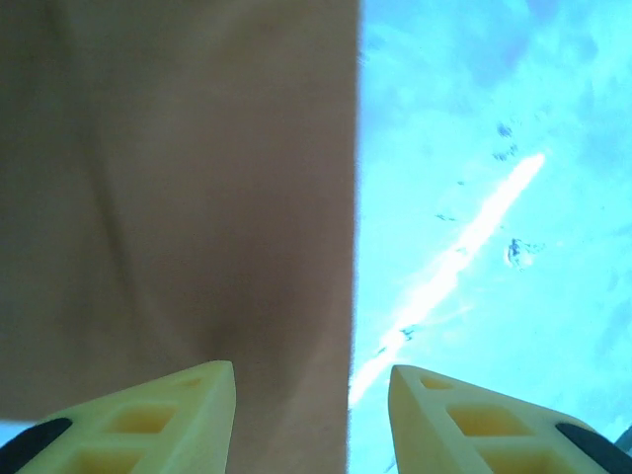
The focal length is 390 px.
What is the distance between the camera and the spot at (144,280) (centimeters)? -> 17.1 cm
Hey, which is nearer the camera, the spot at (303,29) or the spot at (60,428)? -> the spot at (60,428)
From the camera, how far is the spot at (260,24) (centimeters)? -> 15.9 cm
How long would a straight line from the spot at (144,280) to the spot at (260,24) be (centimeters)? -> 12.0 cm
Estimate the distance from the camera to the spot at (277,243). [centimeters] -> 17.1 cm
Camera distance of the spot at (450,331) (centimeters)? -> 18.2 cm
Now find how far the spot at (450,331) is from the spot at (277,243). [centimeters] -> 9.1 cm
